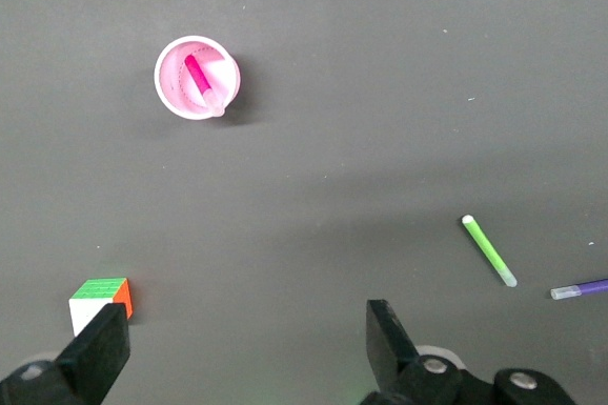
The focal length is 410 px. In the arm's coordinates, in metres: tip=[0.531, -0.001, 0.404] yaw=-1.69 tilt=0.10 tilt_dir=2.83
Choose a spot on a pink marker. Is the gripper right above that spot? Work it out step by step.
Pink marker: at (211, 100)
Spot straight below the gripper: (272, 163)
Error right in the picture ≈ -0.071 m
Error up in the picture ≈ 0.088 m
Picture right, in the arm's axes = (cos(yaw), sin(yaw)) = (cos(-1.69), sin(-1.69)) = (-0.119, -0.993)
Picture up, in the arm's axes = (-sin(yaw), cos(yaw)) = (0.993, -0.119)
Move = error right × picture right + error up × picture up = -0.071 × (-0.119, -0.993) + 0.088 × (0.993, -0.119) = (0.096, 0.060) m
New position = tip + move = (0.531, -0.001) + (0.096, 0.060) = (0.627, 0.059) m
Length of the move = √(0.096² + 0.060²) = 0.113 m
Lined up (within 0.02 m)? 0.113 ≥ 0.02, so no
